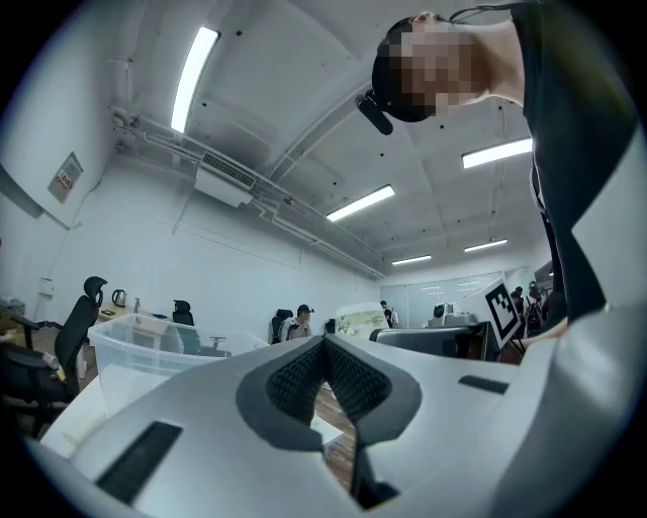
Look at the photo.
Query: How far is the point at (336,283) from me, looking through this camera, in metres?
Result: 4.286 metres.
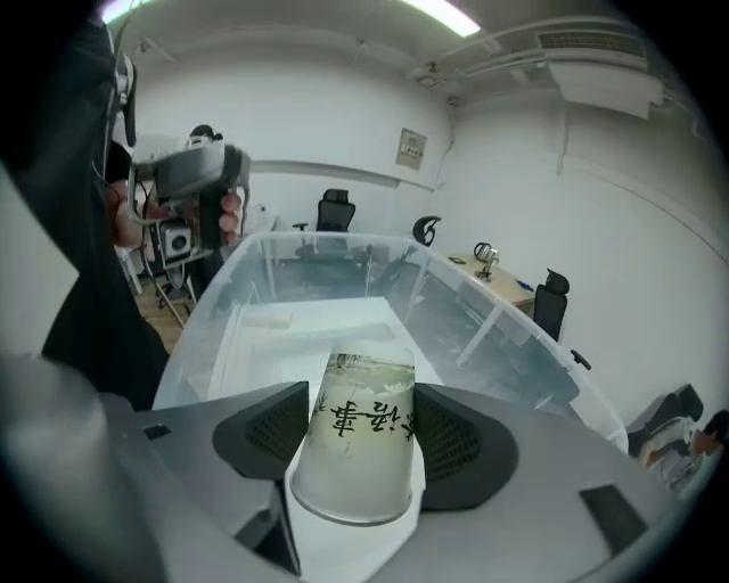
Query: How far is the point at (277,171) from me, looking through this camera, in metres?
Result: 1.731 metres.
